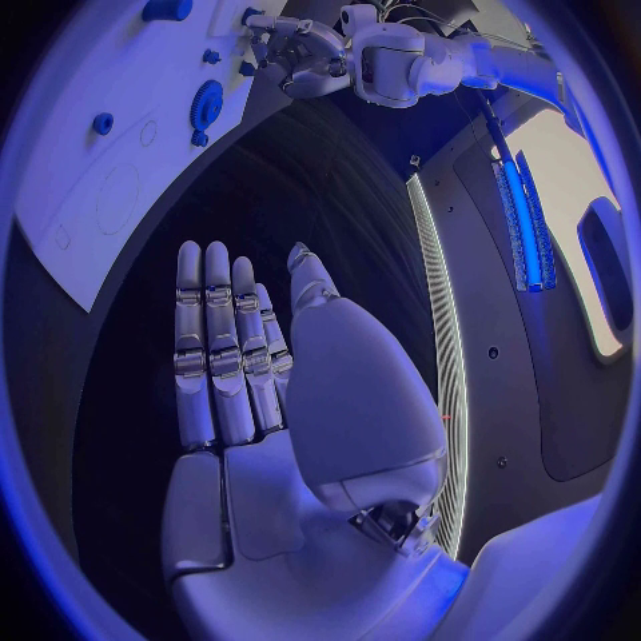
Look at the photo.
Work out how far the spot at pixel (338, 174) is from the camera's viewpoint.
~109.9 cm
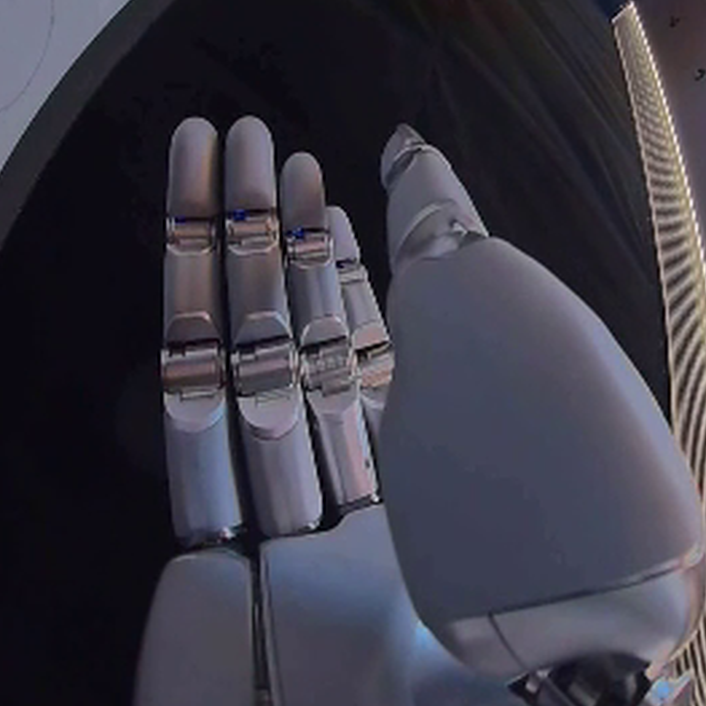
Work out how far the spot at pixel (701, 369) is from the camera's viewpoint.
~94.0 cm
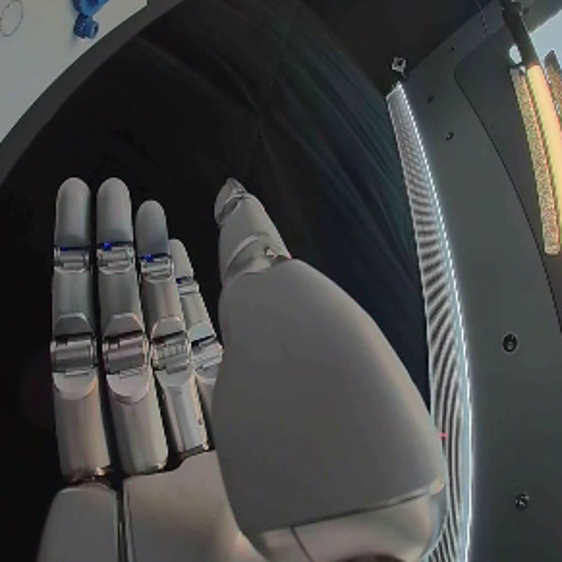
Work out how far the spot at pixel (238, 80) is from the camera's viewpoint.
~86.2 cm
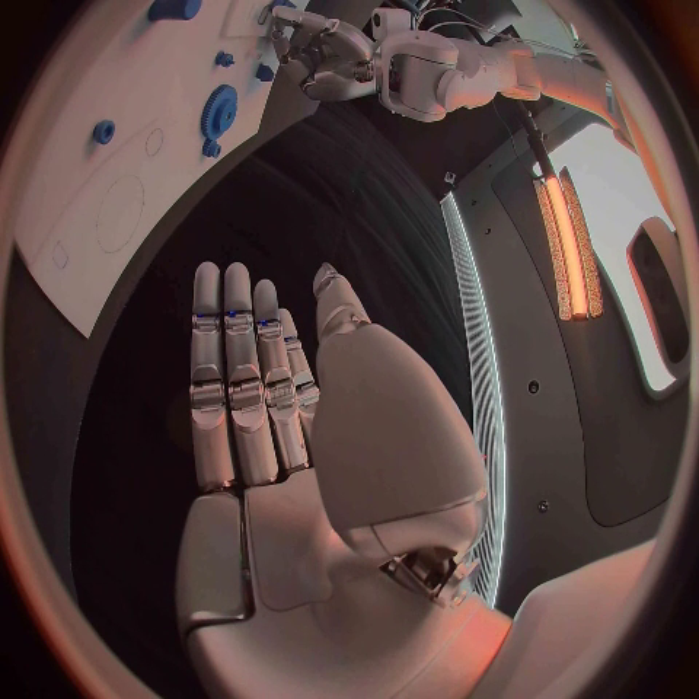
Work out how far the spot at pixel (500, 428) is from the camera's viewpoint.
~106.1 cm
